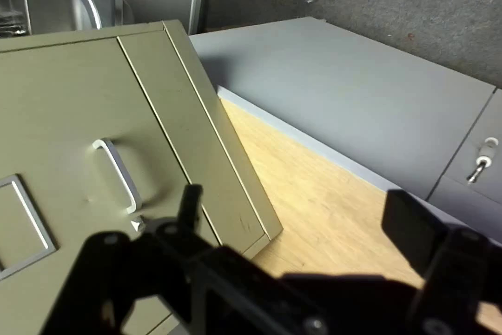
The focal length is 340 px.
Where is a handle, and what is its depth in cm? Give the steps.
Location: (104, 143)
Edges: (100, 139), (136, 210)
Size in the image = sqrt((136 - 100)^2 + (210 - 139)^2) = 80 px
Real size: about 9.3 cm
Distance from the camera = focal length * real size / size in the image = 340 * 9.3 / 80 = 39.5 cm
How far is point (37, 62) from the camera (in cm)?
39.1
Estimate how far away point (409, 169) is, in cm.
50.8
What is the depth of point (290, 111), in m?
0.579
